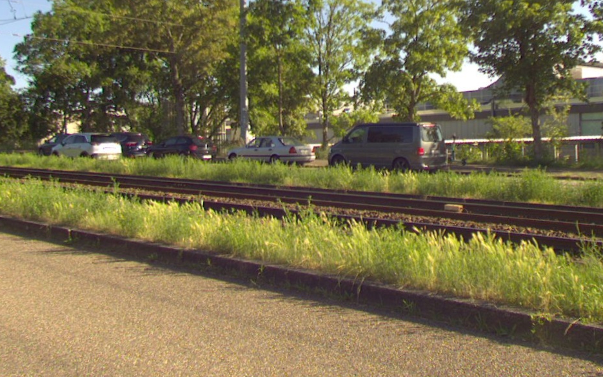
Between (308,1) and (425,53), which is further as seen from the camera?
(308,1)

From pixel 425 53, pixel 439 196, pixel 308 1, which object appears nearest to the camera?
pixel 439 196

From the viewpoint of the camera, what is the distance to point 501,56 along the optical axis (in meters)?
24.5

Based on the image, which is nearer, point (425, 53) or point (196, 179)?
point (196, 179)

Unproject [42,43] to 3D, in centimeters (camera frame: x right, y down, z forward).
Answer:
(-1922, -1046, 4743)

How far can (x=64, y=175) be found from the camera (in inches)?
956

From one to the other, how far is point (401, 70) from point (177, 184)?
16.5 meters

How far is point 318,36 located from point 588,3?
18544 millimetres

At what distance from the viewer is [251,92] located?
142ft

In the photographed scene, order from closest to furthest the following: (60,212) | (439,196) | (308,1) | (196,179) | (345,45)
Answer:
(60,212), (439,196), (196,179), (308,1), (345,45)

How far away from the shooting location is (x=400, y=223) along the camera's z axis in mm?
10560

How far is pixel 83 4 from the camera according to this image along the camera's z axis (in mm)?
49208

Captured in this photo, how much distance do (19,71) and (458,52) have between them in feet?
112

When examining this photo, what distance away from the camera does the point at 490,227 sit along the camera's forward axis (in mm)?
9637

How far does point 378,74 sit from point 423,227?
981 inches

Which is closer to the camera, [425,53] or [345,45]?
[425,53]

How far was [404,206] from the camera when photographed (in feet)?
43.8

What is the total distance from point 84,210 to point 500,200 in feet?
26.5

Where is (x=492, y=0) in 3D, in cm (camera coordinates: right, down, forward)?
(785, -746, 2565)

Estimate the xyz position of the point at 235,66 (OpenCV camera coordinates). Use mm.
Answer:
(-4369, -7910, 42405)

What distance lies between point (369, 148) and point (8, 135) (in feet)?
162

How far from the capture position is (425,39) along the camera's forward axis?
32.7 m

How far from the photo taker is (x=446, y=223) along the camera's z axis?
33.2 ft
